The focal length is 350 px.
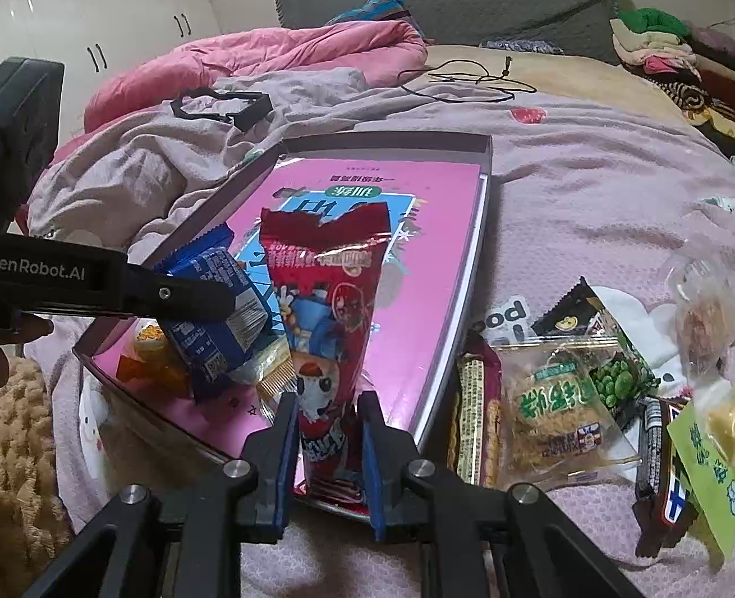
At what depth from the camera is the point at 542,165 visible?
0.274 m

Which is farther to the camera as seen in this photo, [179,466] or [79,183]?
[79,183]

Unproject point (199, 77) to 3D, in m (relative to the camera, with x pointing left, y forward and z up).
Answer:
(0.385, 0.629, 0.543)

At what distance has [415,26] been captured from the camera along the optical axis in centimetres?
151.5

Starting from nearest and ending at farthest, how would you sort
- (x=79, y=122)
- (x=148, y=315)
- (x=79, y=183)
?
1. (x=148, y=315)
2. (x=79, y=183)
3. (x=79, y=122)

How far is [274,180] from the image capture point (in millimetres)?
326

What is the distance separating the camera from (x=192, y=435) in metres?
0.148

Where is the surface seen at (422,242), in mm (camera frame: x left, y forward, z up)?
(-36, 222, 37)

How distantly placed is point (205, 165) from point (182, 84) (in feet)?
1.627

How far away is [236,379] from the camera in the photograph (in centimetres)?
16.2

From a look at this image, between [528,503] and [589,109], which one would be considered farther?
[589,109]

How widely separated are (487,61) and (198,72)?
0.902m

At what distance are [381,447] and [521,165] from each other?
28.7 centimetres

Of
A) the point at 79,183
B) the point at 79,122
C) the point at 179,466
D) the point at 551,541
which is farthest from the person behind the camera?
the point at 79,122

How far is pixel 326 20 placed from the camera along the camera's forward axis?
1662 mm

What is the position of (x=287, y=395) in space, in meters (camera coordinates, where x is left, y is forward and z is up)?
(0.026, 0.107, -0.031)

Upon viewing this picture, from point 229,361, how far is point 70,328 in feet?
0.732

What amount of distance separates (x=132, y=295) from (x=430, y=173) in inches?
10.03

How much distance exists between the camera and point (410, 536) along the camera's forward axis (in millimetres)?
64

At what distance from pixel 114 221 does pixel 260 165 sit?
195 mm

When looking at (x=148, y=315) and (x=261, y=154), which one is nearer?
(x=148, y=315)

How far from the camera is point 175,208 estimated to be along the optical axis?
342 mm

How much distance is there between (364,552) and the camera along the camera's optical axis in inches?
4.18
